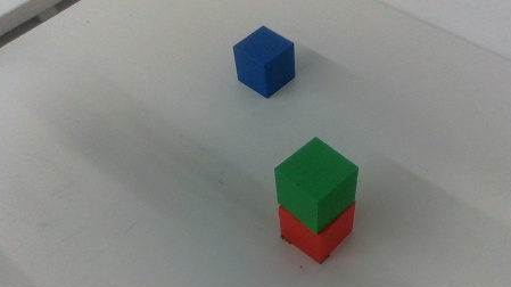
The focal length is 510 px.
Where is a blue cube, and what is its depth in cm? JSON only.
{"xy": [265, 50], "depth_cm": 56.9}
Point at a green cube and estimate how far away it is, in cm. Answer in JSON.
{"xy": [316, 175], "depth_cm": 40.1}
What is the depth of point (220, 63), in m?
0.638
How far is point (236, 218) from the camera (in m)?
0.509
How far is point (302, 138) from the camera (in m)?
0.565
